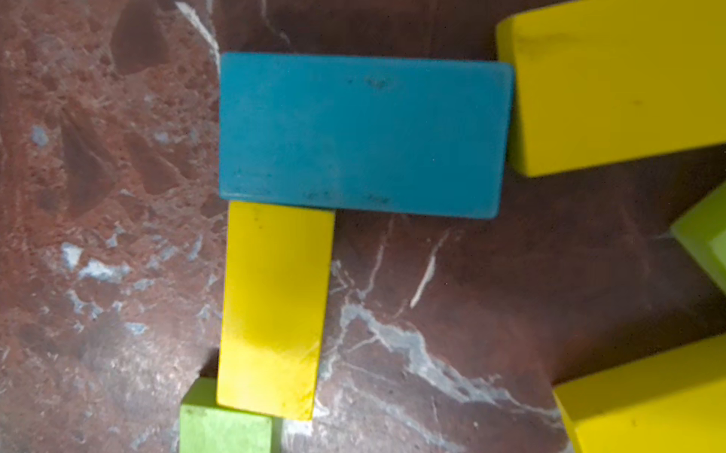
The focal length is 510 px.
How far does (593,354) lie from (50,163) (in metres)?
0.145

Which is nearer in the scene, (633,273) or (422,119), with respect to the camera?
(422,119)

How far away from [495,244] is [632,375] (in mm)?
42

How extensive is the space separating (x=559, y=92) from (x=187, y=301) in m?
0.100

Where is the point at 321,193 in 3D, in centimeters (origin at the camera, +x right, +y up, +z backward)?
(-1.0, 0.7, -11.0)

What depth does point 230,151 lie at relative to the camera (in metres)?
0.108

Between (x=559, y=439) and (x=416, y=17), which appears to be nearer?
(x=416, y=17)

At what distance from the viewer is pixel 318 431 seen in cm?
14.1

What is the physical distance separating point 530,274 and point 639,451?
0.042 m

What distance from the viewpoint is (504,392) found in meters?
0.137

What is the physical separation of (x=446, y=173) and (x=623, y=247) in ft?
0.161

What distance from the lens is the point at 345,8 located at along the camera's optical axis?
4.49 inches

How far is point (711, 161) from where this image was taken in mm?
122

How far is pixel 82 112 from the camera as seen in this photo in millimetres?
120

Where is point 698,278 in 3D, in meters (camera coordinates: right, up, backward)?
(0.077, -0.011, -0.128)

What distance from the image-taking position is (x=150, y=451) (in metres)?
0.144

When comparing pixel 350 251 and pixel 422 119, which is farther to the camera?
pixel 350 251

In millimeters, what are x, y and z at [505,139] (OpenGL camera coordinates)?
(28, 17, -107)

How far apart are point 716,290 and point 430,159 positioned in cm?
7.6

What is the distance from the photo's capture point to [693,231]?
0.387ft

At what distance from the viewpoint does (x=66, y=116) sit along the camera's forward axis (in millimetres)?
121
